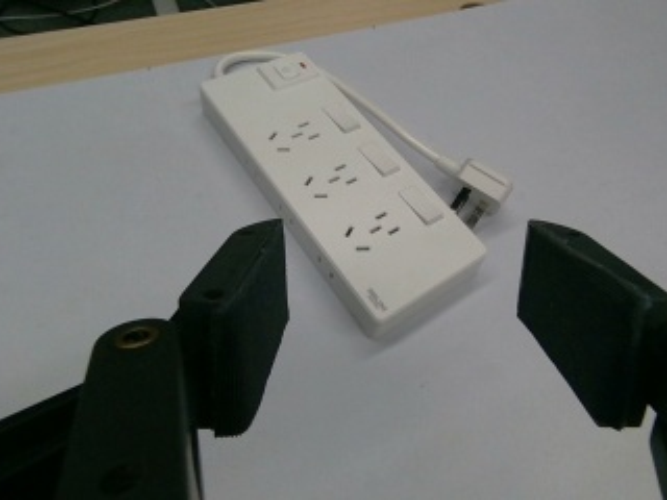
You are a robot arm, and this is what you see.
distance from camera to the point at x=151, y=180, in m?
0.307 m
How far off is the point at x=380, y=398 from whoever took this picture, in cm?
23.9 cm
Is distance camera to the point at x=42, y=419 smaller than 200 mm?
Yes
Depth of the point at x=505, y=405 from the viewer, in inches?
9.4 in
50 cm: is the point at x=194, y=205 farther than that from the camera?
No
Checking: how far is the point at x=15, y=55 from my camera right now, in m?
0.397 m
